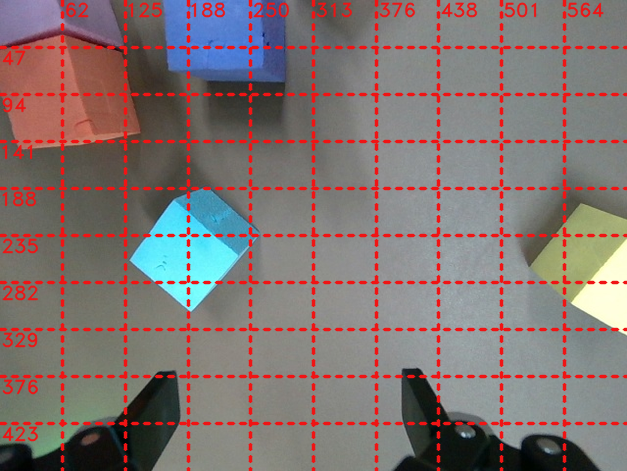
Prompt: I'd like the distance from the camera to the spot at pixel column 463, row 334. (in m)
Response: 0.315

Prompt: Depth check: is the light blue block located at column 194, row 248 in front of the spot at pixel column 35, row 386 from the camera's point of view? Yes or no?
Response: Yes.

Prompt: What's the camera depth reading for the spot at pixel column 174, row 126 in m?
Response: 0.301

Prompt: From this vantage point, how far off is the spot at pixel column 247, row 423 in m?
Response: 0.369

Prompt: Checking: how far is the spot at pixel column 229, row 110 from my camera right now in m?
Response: 0.292

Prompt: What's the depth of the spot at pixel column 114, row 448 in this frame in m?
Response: 0.098

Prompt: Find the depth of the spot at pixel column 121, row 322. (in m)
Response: 0.357

